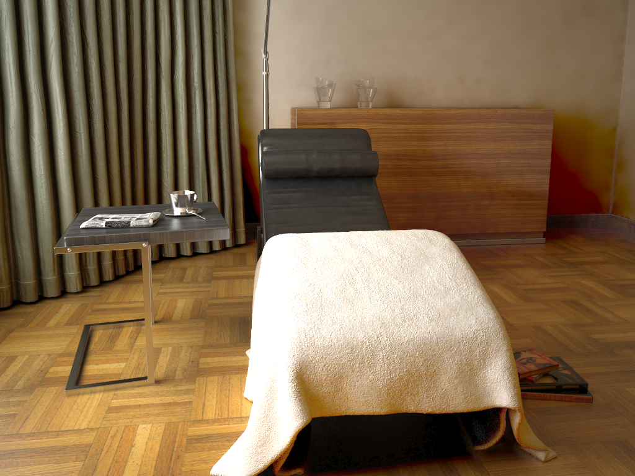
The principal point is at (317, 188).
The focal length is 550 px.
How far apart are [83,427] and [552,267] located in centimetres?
257

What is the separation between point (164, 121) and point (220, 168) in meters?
0.48

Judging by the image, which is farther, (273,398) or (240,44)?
(240,44)

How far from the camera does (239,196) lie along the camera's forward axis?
3528 millimetres

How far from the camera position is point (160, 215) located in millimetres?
2043

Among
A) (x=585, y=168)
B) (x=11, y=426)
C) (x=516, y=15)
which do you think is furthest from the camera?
(x=585, y=168)

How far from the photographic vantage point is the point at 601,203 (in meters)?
4.18

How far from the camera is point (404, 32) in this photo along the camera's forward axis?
3.77 metres

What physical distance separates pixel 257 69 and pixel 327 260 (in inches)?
92.0

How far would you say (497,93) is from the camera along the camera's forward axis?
3.93 m

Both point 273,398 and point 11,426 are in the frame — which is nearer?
point 273,398

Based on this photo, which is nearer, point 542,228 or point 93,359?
point 93,359

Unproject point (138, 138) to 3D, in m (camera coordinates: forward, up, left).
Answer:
(2.98, 0.27, 0.97)

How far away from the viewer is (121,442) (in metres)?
1.53

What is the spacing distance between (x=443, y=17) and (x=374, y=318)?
2.91m

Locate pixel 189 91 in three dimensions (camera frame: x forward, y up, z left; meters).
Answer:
(3.23, 0.57, 0.76)

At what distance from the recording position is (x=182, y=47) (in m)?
3.11

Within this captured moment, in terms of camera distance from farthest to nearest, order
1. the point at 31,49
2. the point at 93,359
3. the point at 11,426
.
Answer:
1. the point at 31,49
2. the point at 93,359
3. the point at 11,426

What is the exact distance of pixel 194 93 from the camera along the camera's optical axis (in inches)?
127

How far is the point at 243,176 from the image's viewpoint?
3.77 m

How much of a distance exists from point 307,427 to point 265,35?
2029mm

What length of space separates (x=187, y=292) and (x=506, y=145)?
2180 mm

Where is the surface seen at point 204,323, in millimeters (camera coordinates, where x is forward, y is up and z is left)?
(2339, -577, 481)
